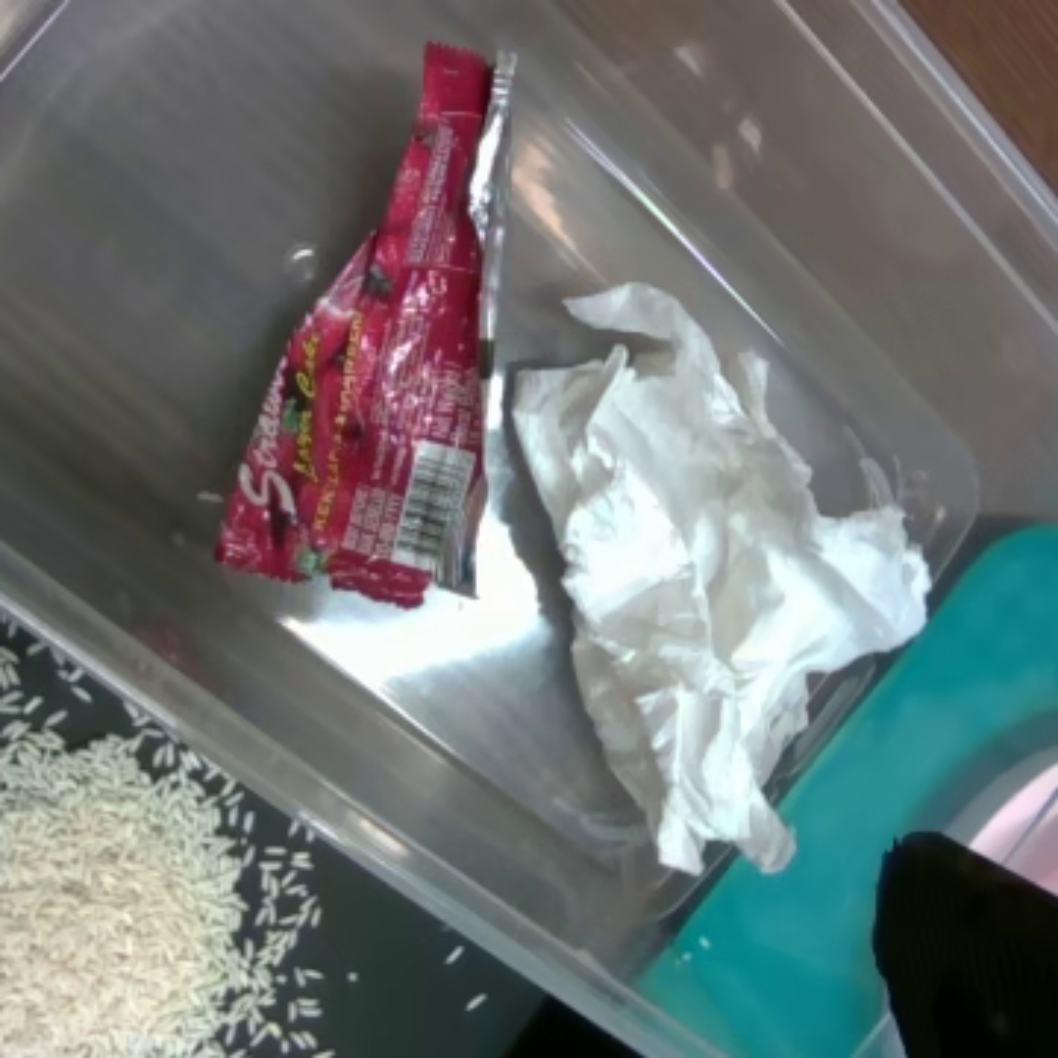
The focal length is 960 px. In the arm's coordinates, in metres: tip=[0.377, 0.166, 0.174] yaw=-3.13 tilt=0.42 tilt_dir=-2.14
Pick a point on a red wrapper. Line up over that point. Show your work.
Red wrapper: at (354, 498)
Going straight down, the gripper lands at: (272, 581)
Error right in the picture: about 0.020 m
Error up in the picture: about 0.025 m
Picture right, in the arm's axes = (cos(yaw), sin(yaw)) = (cos(-3.13), sin(-3.13)) = (-1.000, -0.012)
Picture up, in the arm's axes = (-sin(yaw), cos(yaw)) = (0.012, -1.000)
Move = error right * picture right + error up * picture up = 0.020 * (-1.000, -0.012) + 0.025 * (0.012, -1.000) = (-0.020, -0.025) m
Goal = tip + move = (0.377, 0.166) + (-0.020, -0.025) = (0.357, 0.141) m
Length of the move = sqrt((-0.020)^2 + (-0.025)^2) = 0.032 m
Lined up before the move (within 0.02 m)? 0.032 >= 0.02, so no
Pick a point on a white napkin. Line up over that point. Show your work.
White napkin: at (733, 589)
Going straight down, the gripper lands at: (272, 581)
Error right in the picture: about 0.121 m
Error up in the picture: about 0.001 m
Picture right, in the arm's axes = (cos(yaw), sin(yaw)) = (cos(-3.13), sin(-3.13)) = (-1.000, -0.012)
Picture up, in the arm's axes = (-sin(yaw), cos(yaw)) = (0.012, -1.000)
Move = error right * picture right + error up * picture up = 0.121 * (-1.000, -0.012) + 0.001 * (0.012, -1.000) = (-0.121, -0.002) m
Goal = tip + move = (0.377, 0.166) + (-0.121, -0.002) = (0.256, 0.164) m
Length of the move = sqrt((-0.121)^2 + (-0.002)^2) = 0.121 m
Lined up before the move (within 0.02 m)? 0.121 >= 0.02, so no
